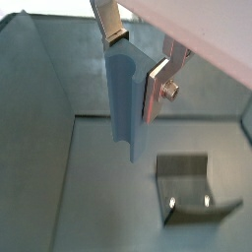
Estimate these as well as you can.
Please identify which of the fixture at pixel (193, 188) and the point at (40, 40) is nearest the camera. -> Between the fixture at pixel (193, 188) and the point at (40, 40), the one more in the foreground is the fixture at pixel (193, 188).
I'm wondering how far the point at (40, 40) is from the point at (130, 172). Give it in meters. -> Taking depth into account, the point at (130, 172) and the point at (40, 40) are 0.350 metres apart.
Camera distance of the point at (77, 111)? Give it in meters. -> The estimated depth of the point at (77, 111) from the camera is 0.427 metres.
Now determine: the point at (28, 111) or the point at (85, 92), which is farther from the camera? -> Of the point at (28, 111) and the point at (85, 92), the one with the larger depth is the point at (85, 92).
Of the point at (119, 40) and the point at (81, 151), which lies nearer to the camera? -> When the point at (119, 40) and the point at (81, 151) are compared by distance to the camera, the closer is the point at (119, 40).
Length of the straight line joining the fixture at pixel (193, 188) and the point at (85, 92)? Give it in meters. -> The segment joining the fixture at pixel (193, 188) and the point at (85, 92) has a length of 0.322 metres.
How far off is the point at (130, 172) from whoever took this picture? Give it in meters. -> From the viewpoint of this photo, the point at (130, 172) is 0.358 metres away.
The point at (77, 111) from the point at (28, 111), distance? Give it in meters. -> Measured point to point, the point at (77, 111) and the point at (28, 111) are 0.134 metres apart.
